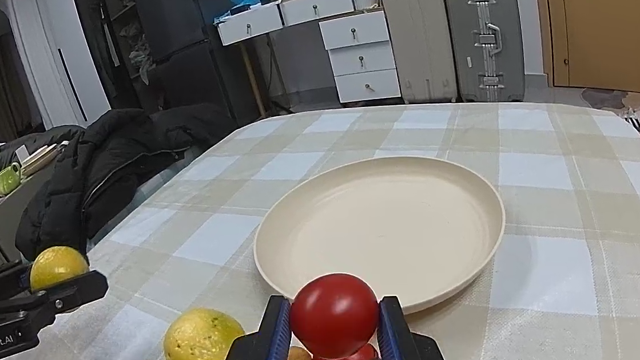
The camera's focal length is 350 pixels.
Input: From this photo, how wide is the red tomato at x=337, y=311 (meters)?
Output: 0.029 m
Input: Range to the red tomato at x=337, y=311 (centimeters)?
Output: 10.8 cm
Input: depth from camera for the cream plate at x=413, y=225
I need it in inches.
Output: 11.6 in
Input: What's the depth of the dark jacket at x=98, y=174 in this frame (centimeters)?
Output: 69.3 cm
